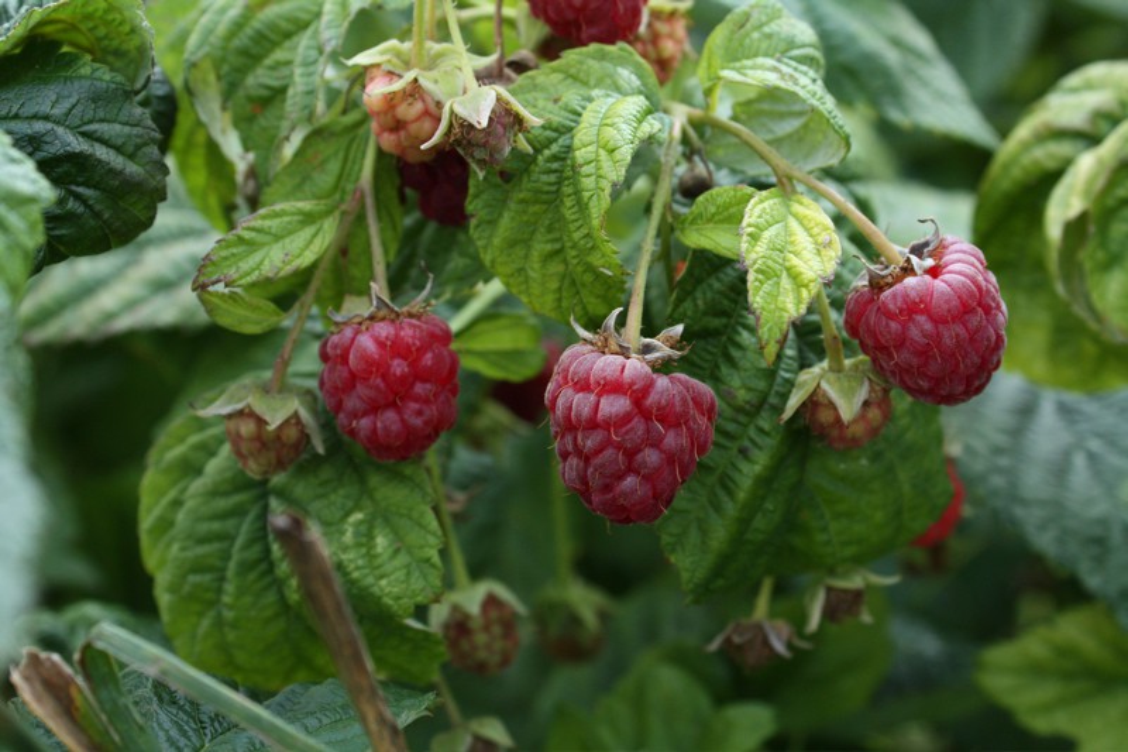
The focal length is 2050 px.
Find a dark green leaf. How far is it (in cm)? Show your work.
Location: (251, 570)
Endpoints: (141, 522), (437, 590)
Size in pixels = √((437 − 141)² + (590 − 522)²) = 304 px
Real size ≈ 4.2 cm
Depth = focal length × real size / size in pixels = 2050 × 4.2 / 304 = 28.3 cm
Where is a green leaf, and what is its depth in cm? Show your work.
Location: (743, 440)
Endpoints: (729, 263), (732, 587)
Size in pixels = √((732 − 729)² + (587 − 263)²) = 324 px
Real size ≈ 4.3 cm
Depth = focal length × real size / size in pixels = 2050 × 4.3 / 324 = 27.2 cm
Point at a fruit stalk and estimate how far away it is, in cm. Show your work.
Location: (652, 234)
Endpoints: (632, 350), (677, 122)
Size in pixels = √((677 − 632)² + (350 − 122)²) = 232 px
Real size ≈ 2.9 cm
Depth = focal length × real size / size in pixels = 2050 × 2.9 / 232 = 25.6 cm
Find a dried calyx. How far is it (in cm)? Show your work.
Location: (625, 347)
Endpoints: (575, 332), (687, 350)
Size in pixels = √((687 − 575)² + (350 − 332)²) = 113 px
Real size ≈ 1.4 cm
Depth = focal length × real size / size in pixels = 2050 × 1.4 / 113 = 25.4 cm
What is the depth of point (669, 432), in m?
0.246
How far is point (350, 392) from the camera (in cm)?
26.4
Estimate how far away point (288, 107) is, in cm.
27.8
